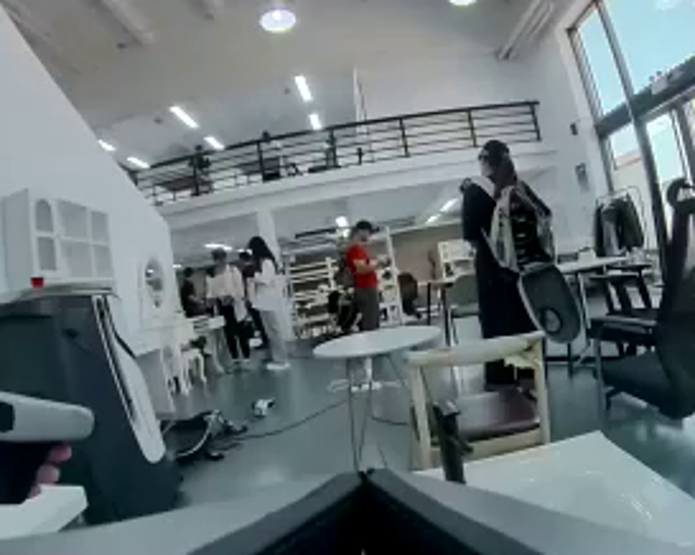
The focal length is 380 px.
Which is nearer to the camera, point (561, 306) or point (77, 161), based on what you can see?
point (561, 306)

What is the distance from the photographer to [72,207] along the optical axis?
2932 millimetres

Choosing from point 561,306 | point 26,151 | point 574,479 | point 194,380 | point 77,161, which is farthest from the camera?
point 194,380

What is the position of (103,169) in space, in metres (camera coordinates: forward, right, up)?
(3.614, -2.547, 1.133)

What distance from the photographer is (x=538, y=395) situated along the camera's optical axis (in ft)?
3.25

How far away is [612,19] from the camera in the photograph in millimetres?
4160

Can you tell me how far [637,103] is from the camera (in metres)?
4.10

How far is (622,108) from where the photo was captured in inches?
172.97

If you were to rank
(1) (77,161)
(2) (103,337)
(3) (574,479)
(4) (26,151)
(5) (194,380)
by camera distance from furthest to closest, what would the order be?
(5) (194,380), (1) (77,161), (4) (26,151), (2) (103,337), (3) (574,479)

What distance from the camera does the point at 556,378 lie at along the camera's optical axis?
8.040 ft

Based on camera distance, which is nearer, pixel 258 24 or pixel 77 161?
pixel 77 161

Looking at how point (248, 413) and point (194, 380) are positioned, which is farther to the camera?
point (194, 380)

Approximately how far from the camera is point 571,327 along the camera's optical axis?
78.00 inches

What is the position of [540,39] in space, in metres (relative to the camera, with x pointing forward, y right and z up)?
(5.511, 3.223, 4.069)

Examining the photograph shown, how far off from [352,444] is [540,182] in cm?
579.3

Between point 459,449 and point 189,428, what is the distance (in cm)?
232.9

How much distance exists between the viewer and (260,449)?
2252mm

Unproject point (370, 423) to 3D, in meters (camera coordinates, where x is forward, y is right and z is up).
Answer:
(2.437, 0.146, -0.967)

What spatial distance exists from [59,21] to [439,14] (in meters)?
5.76

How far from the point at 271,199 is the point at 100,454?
5.10 meters

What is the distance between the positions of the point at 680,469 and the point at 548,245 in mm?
1339

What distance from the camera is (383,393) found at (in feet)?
9.85

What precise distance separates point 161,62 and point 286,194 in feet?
9.72
